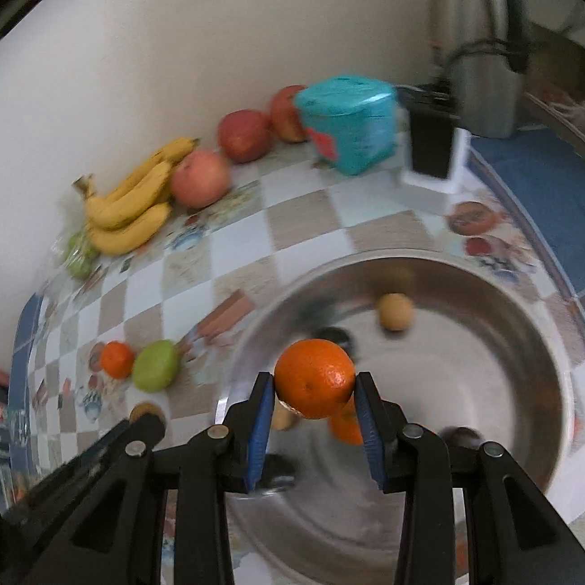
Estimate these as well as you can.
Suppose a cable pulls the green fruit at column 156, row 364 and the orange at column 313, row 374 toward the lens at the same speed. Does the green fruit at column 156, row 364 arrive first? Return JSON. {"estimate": "no"}
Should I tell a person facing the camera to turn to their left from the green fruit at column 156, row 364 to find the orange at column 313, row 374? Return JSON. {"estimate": "yes"}
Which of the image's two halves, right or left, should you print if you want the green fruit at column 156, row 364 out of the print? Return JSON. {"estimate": "right"}
